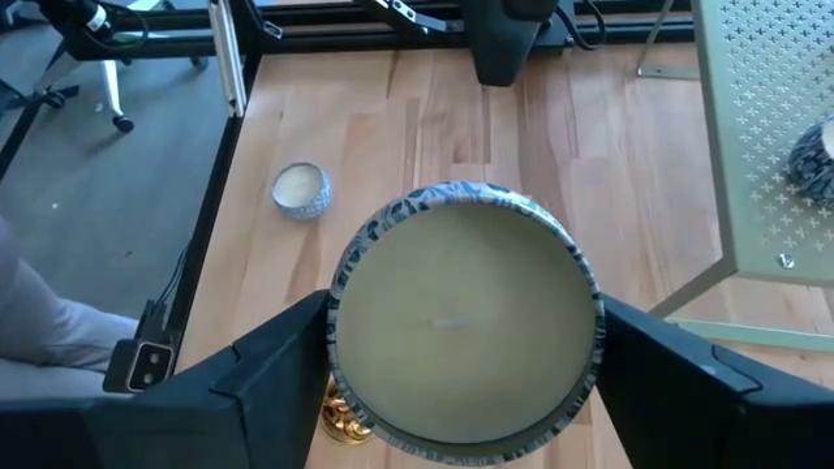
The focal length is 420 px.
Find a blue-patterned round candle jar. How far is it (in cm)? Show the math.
Pixel: (467, 312)
Edge pixels: (329, 312), (603, 334)
Span in the image = sqrt((603 - 329)**2 + (334 - 312)**2) = 275 px
Actual span ~ 5.9 cm
Depth = focal length * actual span / span in the image = 420 * 5.9 / 275 = 9.0 cm
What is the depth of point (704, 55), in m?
0.340
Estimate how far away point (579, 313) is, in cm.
8.9
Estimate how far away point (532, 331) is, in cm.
9.3
